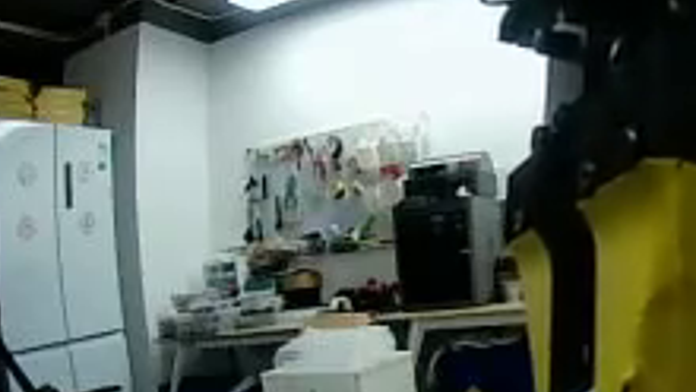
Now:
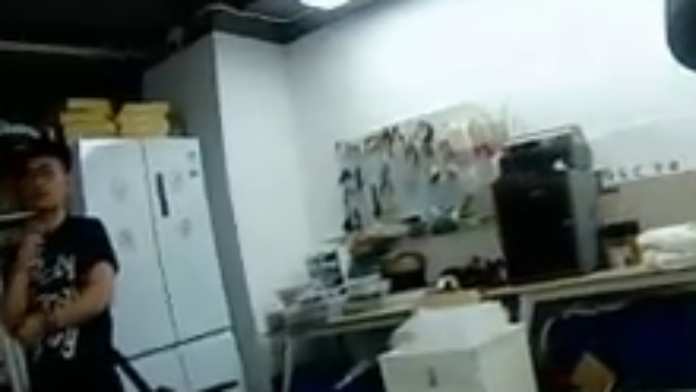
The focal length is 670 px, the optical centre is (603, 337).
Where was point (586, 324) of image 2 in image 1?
[475, 357]
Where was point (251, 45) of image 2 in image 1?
[175, 40]
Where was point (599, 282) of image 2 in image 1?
[491, 315]
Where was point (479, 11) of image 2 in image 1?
[401, 28]
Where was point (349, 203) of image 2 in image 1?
[252, 213]
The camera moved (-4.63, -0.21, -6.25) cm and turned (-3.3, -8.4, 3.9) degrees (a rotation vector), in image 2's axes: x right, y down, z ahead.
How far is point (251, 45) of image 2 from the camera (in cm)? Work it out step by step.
Same point in image 1: (175, 40)
Lens distortion: too large to triangulate
Estimated depth ≈ 333.1 cm
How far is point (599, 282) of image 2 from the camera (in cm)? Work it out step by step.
Same point in image 1: (491, 315)
Lens distortion: small
Corrected for the turn = (491, 315) rotated by (3.3, 8.4, -3.9) degrees = (587, 281)
Parallax in x = 587 - 599 = -12 px
Pixels from centre = 587 - 603 = -16 px
Depth = (focal length * move right - pixels from centre * move ahead) / parallax = (670 * (-4.63) - (-16) * (-6.25)) / (-12) = (-3102.1 - 100) / (-12) = -3202.1 / (-12) = 266.8 cm
